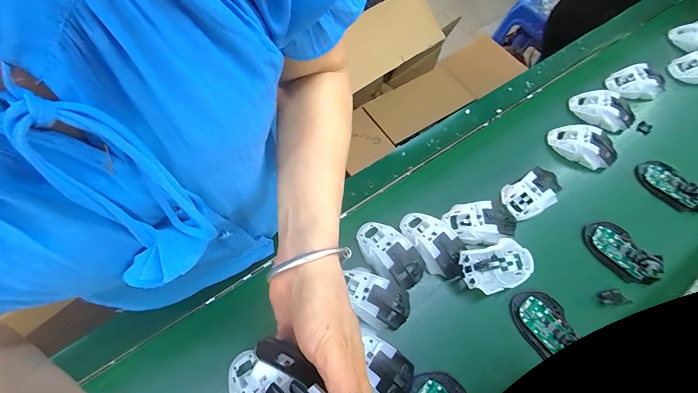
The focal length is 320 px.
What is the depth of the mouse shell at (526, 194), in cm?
54.2
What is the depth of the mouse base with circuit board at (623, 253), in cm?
51.3
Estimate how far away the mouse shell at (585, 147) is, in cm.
58.1
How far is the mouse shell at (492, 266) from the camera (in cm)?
48.3
